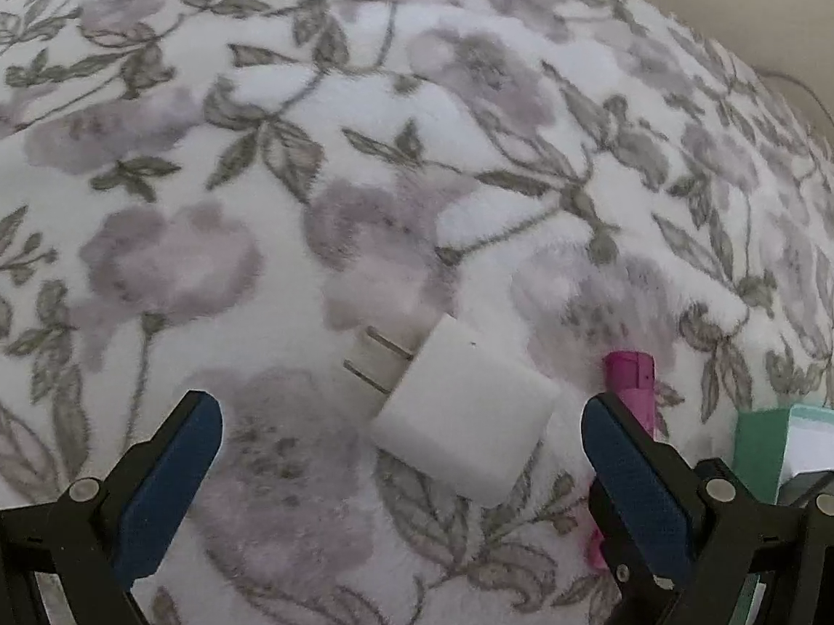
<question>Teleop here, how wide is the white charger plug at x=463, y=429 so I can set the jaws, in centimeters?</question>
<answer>4.1 cm.</answer>
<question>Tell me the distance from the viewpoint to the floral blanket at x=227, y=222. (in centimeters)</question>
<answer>14.8 cm.</answer>
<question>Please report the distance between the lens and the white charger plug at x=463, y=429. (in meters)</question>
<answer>0.110 m.</answer>
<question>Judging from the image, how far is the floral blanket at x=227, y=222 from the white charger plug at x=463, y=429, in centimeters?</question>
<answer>10.4 cm.</answer>
